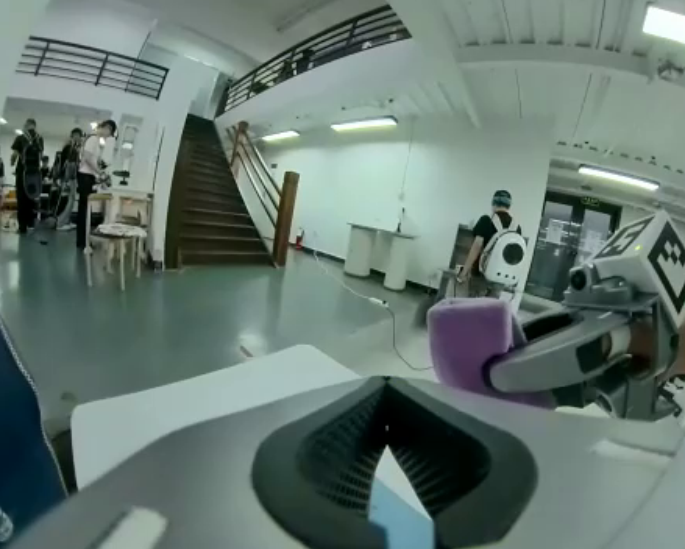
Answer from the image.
Query: Tell me how far into the scene the cloth seen at <470, 345> sits, measured from the camera.
A: 0.13 metres
B: 0.19 metres
Result: A
Query: What is the distance between the camera and point <574, 133>?
A: 1.10 metres
B: 1.88 metres
C: 0.64 metres
Result: B
Query: Point <414, 226> or point <272, 320>: which one is farther away from the camera?
A: point <272, 320>
B: point <414, 226>
Result: B
Query: Estimate depth: point <570, 309>.
A: 0.07 metres
B: 0.14 metres
Result: B
Query: What is the direct line distance between point <574, 133> and the cloth seen at <470, 345>?
A: 3.93 metres
B: 2.69 metres
Result: A
Query: What is the distance between the camera and point <578, 237>?
A: 3.40 metres
B: 6.76 metres
Result: A
